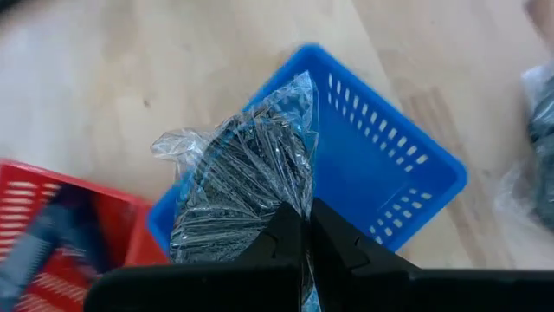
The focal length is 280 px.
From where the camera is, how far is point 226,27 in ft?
0.958

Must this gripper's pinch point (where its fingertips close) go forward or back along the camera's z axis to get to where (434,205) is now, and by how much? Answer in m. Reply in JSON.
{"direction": "forward", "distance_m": 0.043}

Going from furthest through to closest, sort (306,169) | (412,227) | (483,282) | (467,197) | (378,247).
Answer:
(467,197) > (412,227) > (306,169) > (378,247) > (483,282)

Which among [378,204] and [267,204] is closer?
[267,204]

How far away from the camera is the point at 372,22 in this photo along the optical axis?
0.807ft

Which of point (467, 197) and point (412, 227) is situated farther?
point (467, 197)

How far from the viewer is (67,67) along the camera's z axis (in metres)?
0.355

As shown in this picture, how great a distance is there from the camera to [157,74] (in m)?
0.308

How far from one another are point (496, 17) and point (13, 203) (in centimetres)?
44.0

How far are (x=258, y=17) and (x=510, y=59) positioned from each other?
0.219 meters

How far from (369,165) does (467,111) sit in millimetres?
82

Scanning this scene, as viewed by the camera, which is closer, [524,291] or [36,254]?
[524,291]

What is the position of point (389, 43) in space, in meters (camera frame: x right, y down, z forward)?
(0.094, -0.098, 0.237)

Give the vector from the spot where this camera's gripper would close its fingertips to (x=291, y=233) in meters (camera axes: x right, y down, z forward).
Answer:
(-0.007, 0.001, -0.036)

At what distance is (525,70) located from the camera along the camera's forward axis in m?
0.203

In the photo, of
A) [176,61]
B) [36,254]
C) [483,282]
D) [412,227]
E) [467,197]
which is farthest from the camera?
[176,61]

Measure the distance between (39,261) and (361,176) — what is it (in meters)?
0.281

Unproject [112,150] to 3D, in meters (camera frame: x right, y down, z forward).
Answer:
(-0.185, -0.009, 0.308)

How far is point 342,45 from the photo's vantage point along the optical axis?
24.8cm

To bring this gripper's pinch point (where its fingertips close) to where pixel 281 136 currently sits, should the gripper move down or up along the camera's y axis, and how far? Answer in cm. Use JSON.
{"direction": "up", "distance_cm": 2.8}

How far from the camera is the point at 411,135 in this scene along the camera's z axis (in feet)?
0.536

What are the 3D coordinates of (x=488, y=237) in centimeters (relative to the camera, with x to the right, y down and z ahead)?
(14.3, 5.4, 18.9)

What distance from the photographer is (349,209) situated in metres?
0.216

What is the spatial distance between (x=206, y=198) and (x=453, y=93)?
0.663 ft

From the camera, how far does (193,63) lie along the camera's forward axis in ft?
0.972

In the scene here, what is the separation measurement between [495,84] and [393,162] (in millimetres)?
95

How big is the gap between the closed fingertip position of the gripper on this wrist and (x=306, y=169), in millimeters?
15
